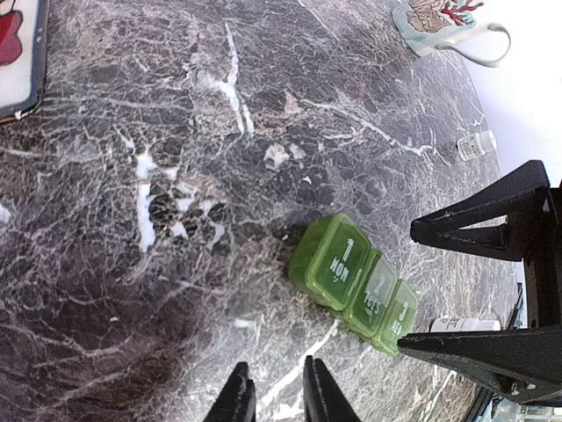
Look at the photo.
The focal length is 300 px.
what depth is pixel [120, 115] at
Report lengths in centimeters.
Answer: 10.7 cm
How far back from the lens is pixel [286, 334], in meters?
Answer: 0.137 m
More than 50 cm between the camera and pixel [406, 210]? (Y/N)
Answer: N
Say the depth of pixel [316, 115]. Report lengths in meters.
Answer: 0.175 m
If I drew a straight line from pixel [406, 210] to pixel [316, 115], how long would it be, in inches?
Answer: 4.2 in
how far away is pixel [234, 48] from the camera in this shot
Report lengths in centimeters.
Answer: 14.7 cm
